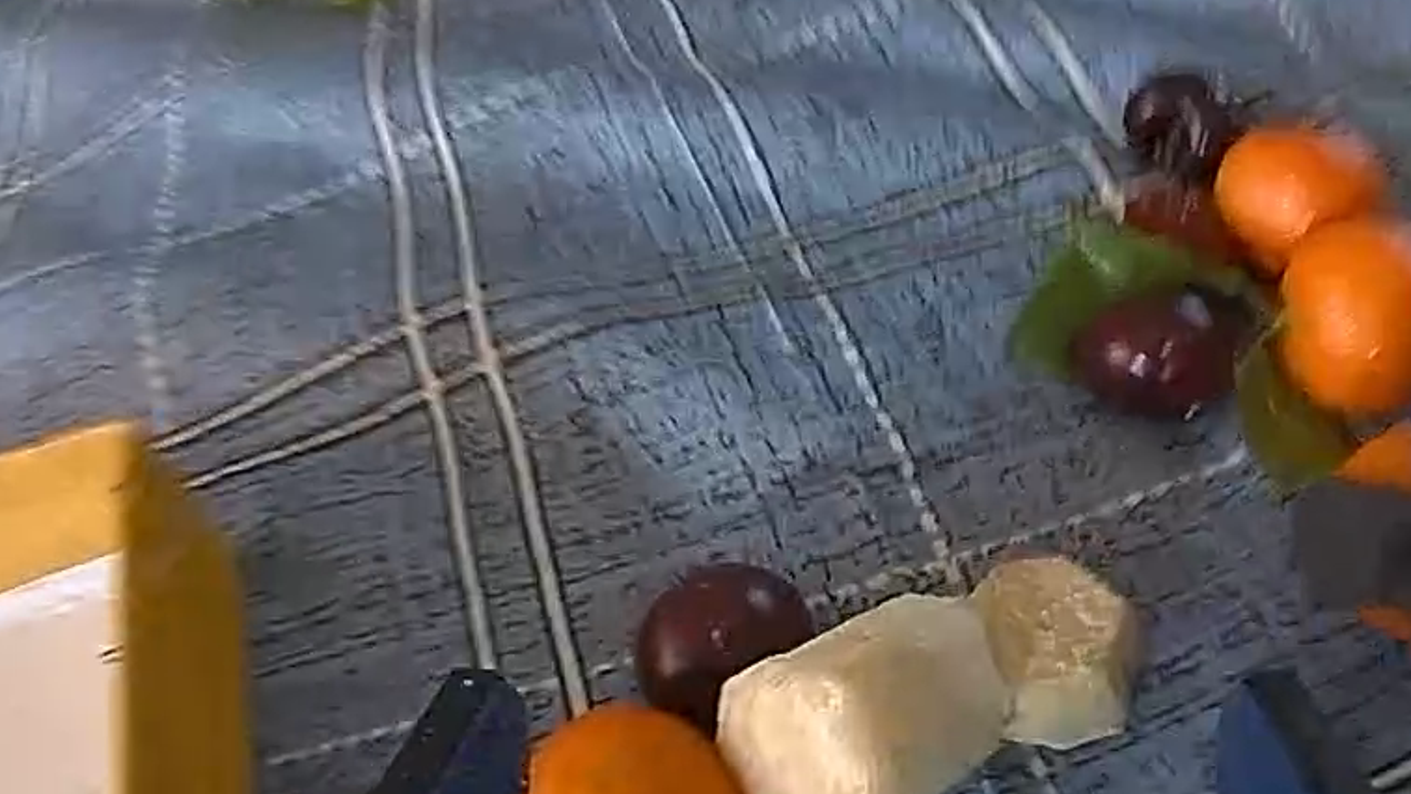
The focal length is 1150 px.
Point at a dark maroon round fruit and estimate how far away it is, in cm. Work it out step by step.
Position in the image: (1154, 358)
Opposite edges: (1070, 355), (1234, 355)
Span in the image = 1234 - 1070 = 164 px
Real span ~ 3.1 cm
Distance from the camera = focal length * real span / span in the image = 1150 * 3.1 / 164 = 21.7 cm
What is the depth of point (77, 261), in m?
0.262
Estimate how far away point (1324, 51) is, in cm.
28.2
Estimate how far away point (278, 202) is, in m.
0.268
